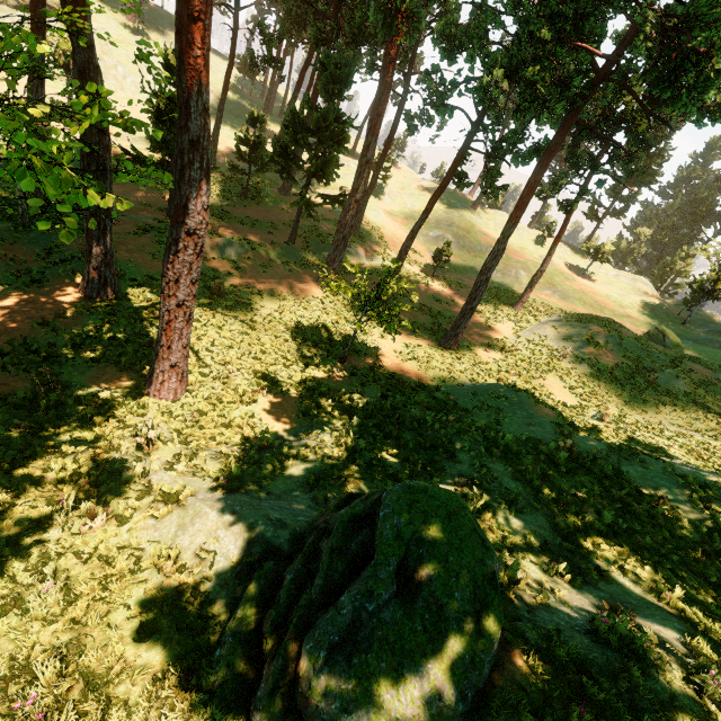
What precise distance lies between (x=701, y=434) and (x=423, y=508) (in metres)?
19.4

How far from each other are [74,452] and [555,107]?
68.4 feet

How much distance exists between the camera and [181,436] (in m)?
10.1

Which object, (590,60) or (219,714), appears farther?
(590,60)

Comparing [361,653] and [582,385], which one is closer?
[361,653]

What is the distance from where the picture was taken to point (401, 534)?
16.5 feet

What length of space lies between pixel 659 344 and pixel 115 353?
38198 millimetres

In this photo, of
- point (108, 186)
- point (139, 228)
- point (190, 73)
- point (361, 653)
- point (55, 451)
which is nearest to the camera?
point (361, 653)

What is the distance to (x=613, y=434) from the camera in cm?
1493

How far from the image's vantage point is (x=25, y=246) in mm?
15602

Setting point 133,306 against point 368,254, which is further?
point 368,254

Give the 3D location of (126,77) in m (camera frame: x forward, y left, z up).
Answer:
(46.59, 30.21, 36.62)

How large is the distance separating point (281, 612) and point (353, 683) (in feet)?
4.24

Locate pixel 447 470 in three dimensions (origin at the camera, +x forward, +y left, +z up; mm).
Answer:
(10812, -2619, -3294)

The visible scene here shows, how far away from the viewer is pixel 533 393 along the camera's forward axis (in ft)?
54.5

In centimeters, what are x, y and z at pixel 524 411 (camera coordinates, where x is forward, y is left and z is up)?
(1527, -694, -217)

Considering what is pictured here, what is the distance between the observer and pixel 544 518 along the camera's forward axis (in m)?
8.73

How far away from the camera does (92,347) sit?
12594 mm

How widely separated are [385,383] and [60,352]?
11788mm

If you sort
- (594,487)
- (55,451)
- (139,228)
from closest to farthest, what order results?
(55,451) → (594,487) → (139,228)

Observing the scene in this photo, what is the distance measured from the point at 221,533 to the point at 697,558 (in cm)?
1075

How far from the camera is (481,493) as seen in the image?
382 inches

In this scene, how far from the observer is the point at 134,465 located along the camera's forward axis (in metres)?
7.80
